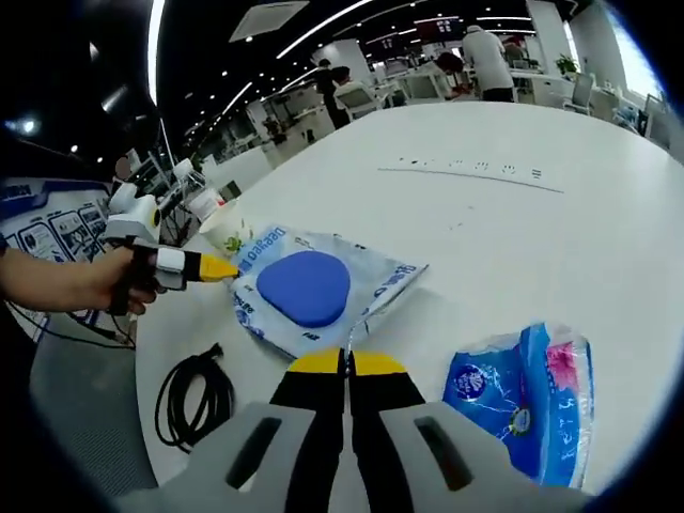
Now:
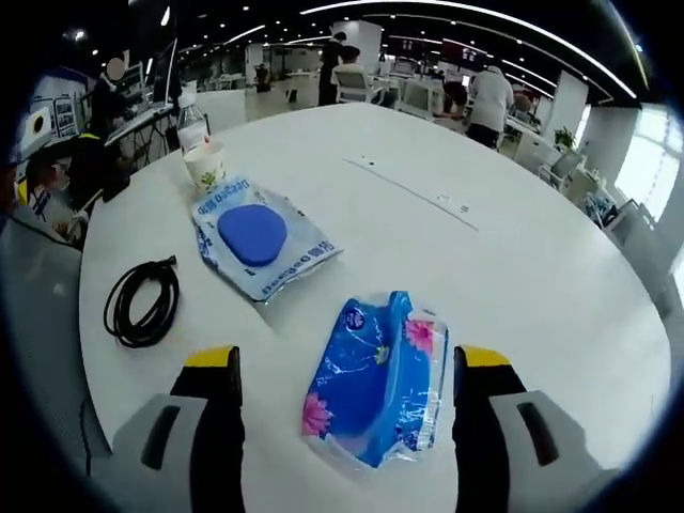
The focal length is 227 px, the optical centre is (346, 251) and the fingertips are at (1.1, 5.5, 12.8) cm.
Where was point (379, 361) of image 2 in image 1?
[517, 432]
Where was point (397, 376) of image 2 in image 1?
[548, 442]
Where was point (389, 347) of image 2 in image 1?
[529, 409]
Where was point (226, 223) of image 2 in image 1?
[267, 283]
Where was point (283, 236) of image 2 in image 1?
[346, 281]
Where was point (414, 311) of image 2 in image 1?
[550, 341]
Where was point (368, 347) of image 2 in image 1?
[502, 416]
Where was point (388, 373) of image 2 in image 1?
[540, 445]
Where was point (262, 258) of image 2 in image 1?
[325, 314]
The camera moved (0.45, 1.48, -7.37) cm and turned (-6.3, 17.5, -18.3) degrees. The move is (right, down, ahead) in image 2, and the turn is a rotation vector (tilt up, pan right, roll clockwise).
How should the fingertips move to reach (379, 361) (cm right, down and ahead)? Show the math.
Match in image 1: (517, 432)
Lens distortion: too large to triangulate
Depth ≈ 15.8 cm
Right of the camera ≈ 2.6 cm
Down from the camera ≈ 8.5 cm
From the fingertips = (right, down, depth) - fingertips = (2.6, 8.5, 15.8) - (1.1, 5.5, 12.8) = (1.5, 3.0, 3.0) cm
Would the fingertips close on that exact spot? no
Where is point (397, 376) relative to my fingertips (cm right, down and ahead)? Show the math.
Match in image 1: (548, 442)
Lens distortion: too large to triangulate
Depth ≈ 13.9 cm
Right of the camera ≈ 3.6 cm
Down from the camera ≈ 8.8 cm
From the fingertips = (right, down, depth) - fingertips = (3.6, 8.8, 13.9) - (1.1, 5.5, 12.8) = (2.5, 3.3, 1.1) cm
Would the fingertips close on that exact spot? no
